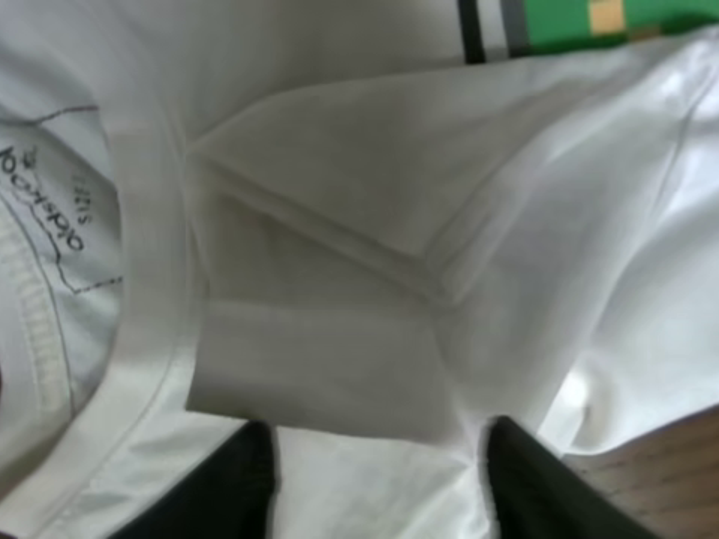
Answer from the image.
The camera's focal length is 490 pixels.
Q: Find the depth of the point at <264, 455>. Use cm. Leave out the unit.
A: 8.8
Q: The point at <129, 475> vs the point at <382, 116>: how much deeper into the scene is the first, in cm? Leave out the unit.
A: 2.3
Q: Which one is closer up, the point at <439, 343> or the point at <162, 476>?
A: point at <439, 343>
